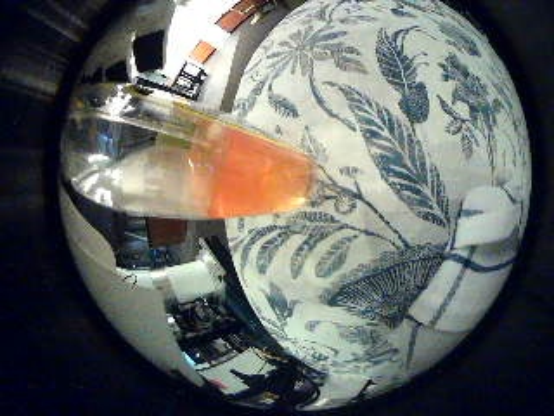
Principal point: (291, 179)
how much further is the point at (298, 146) than the point at (355, 221) from the cam
Options: 1.8 in | 1.0 in
1.0 in
please estimate depth for the point at (319, 229)
Options: 0.9 in | 0.5 in | 1.8 in | 3.3 in
3.3 in
how far between the point at (302, 285) and the point at (360, 207)
Options: 0.4 in | 1.6 in | 0.8 in | 3.1 in
3.1 in
What distance separates the point at (352, 146) from the camera?
Options: 19.5 in | 10.6 in | 5.8 in | 3.2 in
3.2 in
The point at (298, 146) and the point at (369, 208): distance?
Options: 2.6 in | 1.5 in
2.6 in
Depth of the point at (302, 285) from the viewer?
Options: 3.3 in | 6.1 in | 1.8 in
3.3 in
What's the distance from my viewpoint to the point at (360, 207)?
Options: 2.9 in | 0.7 in | 0.3 in | 1.4 in
2.9 in
